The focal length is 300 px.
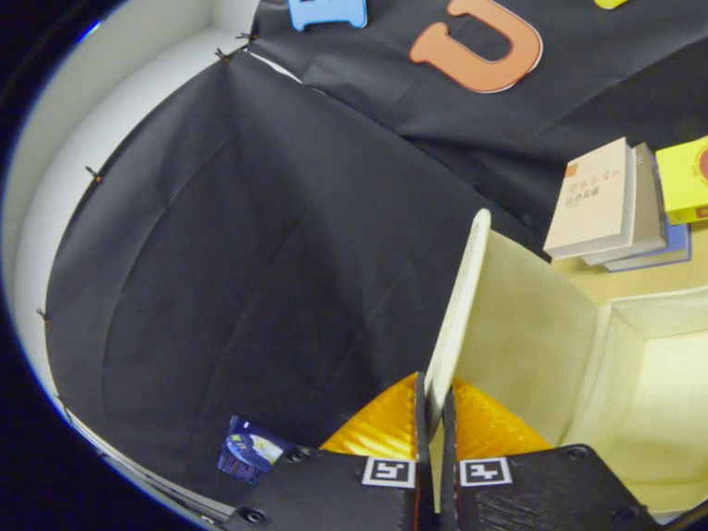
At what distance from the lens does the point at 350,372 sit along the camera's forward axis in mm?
865

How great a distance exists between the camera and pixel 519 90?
1.783 feet

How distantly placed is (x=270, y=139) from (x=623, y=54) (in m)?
1.06

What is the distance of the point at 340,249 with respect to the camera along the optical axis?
890 millimetres

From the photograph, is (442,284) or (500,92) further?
(442,284)

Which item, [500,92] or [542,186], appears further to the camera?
[542,186]

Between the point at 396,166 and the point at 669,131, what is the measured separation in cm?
83.2

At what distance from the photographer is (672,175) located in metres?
0.24

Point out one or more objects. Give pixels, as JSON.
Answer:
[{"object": "storage box", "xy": [704, 372]}]

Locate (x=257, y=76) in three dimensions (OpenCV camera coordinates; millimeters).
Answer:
(-472, -828, 918)

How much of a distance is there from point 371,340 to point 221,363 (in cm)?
49.6

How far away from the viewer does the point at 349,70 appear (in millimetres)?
812

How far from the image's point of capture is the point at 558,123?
54.7 cm

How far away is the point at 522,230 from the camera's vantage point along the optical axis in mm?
914

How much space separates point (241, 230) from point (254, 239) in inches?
2.08

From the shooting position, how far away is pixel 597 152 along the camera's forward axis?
430 mm

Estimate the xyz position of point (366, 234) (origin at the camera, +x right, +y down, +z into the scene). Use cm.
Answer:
(3.6, -10.6, 89.4)

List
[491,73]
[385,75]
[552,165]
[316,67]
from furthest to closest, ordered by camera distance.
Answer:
1. [316,67]
2. [385,75]
3. [552,165]
4. [491,73]
